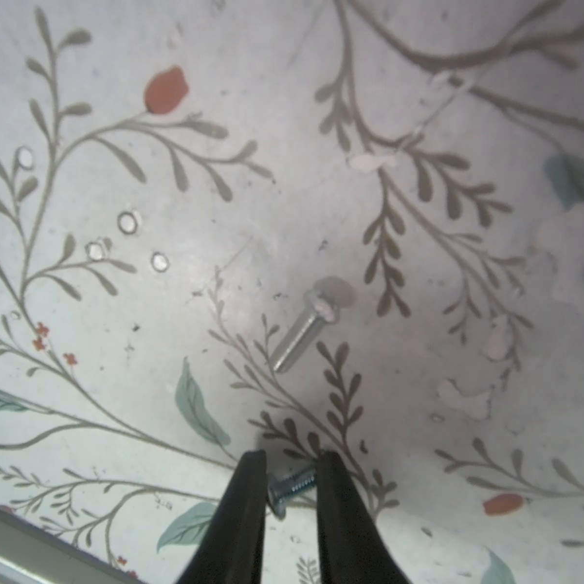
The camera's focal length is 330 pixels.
For the jaws to reach the screw at (321,313), they need to travel 0.7 cm to the right, 4.4 cm up and 1.0 cm forward.
